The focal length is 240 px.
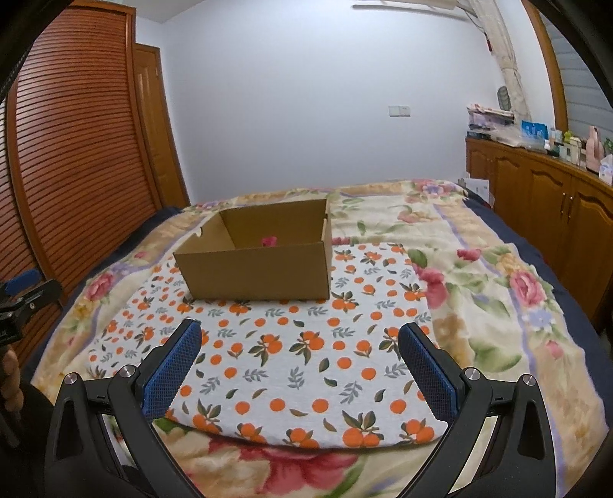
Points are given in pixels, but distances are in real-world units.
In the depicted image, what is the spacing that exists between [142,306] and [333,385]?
49.0 centimetres

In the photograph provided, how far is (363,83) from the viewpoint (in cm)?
141.1

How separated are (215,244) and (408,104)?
5.813 ft

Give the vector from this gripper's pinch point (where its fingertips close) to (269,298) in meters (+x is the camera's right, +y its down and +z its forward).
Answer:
(-0.061, 0.052, 0.326)

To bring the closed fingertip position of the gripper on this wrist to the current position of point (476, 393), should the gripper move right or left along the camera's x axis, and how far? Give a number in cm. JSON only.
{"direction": "right", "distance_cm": 5.9}

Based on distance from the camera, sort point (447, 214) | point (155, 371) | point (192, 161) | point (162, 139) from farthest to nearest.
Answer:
point (192, 161), point (162, 139), point (447, 214), point (155, 371)

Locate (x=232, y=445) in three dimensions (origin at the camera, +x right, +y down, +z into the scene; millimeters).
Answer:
(-92, 258, 231)

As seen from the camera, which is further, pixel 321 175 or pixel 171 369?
pixel 321 175

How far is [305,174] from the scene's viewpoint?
1.868 meters

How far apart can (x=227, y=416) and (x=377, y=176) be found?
74.50 inches

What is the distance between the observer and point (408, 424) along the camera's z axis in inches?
8.10

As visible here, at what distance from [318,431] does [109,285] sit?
671 mm

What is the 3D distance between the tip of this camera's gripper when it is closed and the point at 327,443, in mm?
203

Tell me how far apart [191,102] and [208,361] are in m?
2.146

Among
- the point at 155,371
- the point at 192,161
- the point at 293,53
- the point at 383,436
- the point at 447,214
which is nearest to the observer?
the point at 155,371

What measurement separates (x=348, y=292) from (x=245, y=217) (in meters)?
0.346

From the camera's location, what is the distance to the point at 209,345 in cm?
36.9

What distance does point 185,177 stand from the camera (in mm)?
2006

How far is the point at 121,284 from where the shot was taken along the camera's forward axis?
544 millimetres

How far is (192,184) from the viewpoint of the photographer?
203.5 cm

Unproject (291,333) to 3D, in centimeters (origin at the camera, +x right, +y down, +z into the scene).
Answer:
(-1.4, 13.2, 37.6)

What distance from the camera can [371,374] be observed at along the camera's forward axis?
0.284 metres

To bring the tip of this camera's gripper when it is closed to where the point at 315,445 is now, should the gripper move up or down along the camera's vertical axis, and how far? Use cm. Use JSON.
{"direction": "down", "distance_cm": 18.8}

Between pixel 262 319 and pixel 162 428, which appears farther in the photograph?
pixel 262 319

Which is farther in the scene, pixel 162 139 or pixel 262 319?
pixel 162 139

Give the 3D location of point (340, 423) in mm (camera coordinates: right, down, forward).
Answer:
(49, 205, 228)

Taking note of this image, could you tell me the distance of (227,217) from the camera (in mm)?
632
